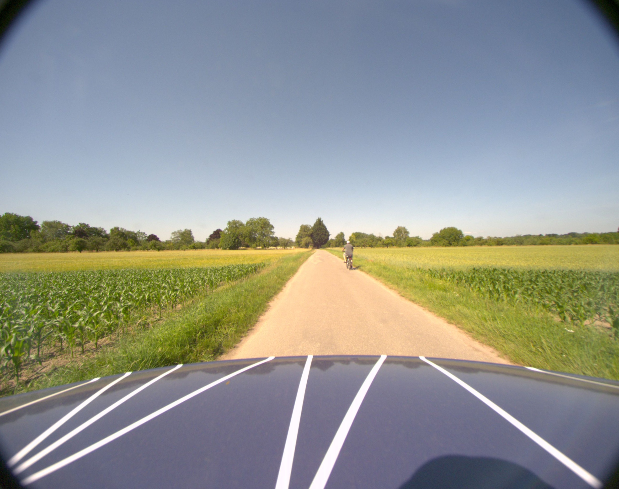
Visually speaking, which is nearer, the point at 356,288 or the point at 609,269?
the point at 356,288

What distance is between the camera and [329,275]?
1136 centimetres

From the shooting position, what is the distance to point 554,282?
9.54 metres

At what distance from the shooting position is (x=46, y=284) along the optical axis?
11.6 metres

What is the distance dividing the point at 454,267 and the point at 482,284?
20.9 feet

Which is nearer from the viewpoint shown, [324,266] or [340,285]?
[340,285]

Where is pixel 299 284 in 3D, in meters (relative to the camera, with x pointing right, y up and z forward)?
(-0.46, -1.60, 9.12)

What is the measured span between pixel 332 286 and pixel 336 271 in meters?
4.48

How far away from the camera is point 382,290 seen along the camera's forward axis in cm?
782

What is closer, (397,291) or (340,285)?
(397,291)

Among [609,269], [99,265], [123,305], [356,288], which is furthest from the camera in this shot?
[99,265]

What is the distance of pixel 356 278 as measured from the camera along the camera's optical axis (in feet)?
34.9

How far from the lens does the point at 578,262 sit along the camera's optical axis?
17774 mm

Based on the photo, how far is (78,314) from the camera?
605cm

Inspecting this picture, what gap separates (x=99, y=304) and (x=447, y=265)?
1835 centimetres

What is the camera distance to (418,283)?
7.62 m

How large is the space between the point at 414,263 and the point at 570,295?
869cm

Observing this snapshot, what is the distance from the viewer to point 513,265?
14713mm

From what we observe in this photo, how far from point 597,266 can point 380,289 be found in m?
19.2

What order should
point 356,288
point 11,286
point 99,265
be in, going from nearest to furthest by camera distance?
point 356,288 < point 11,286 < point 99,265

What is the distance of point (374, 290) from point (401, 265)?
921 cm

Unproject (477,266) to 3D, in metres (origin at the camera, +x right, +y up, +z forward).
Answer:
(11.03, -1.27, 14.36)

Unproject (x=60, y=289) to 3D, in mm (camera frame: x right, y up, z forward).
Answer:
(-11173, -1912, 9696)
